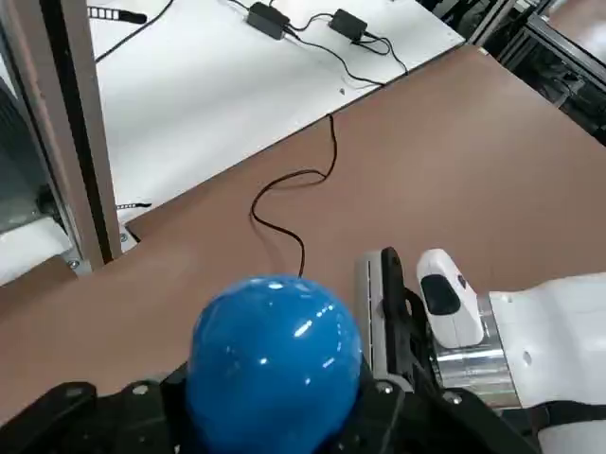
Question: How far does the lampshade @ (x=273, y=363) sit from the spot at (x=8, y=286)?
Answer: 422 mm

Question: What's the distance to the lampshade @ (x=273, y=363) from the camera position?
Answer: 100 mm

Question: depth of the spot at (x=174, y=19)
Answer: 734 mm

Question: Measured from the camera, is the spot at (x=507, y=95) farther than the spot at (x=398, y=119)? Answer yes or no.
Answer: yes

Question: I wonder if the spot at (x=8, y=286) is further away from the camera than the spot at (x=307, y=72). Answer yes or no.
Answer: no

